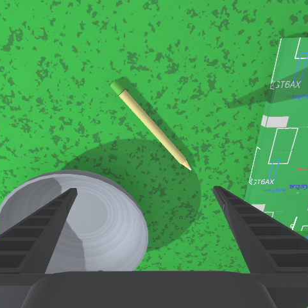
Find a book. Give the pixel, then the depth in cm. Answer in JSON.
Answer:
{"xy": [302, 137], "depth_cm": 27.2}

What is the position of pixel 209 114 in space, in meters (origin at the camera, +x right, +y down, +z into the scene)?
(0.063, -0.045, 0.259)

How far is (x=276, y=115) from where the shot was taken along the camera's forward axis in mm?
258

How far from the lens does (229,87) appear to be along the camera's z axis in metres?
0.249

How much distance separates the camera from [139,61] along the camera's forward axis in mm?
228

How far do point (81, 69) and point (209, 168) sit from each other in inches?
7.50

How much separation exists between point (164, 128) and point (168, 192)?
0.089 m

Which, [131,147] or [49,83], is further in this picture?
[131,147]

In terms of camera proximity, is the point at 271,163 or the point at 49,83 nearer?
the point at 49,83

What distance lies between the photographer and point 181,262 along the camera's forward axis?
0.351m

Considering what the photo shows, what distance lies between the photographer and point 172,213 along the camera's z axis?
31.1cm

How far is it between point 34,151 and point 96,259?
170mm

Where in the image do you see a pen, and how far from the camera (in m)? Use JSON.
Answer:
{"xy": [149, 122], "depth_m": 0.245}

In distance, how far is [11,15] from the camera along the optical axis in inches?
7.85

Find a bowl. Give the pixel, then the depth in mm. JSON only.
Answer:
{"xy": [88, 224], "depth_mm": 300}

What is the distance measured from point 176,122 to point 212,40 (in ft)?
0.298

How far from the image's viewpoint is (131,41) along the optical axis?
8.66 inches

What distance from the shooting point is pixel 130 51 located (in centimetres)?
22.4

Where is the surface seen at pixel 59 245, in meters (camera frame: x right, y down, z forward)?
(-0.132, 0.127, 0.300)
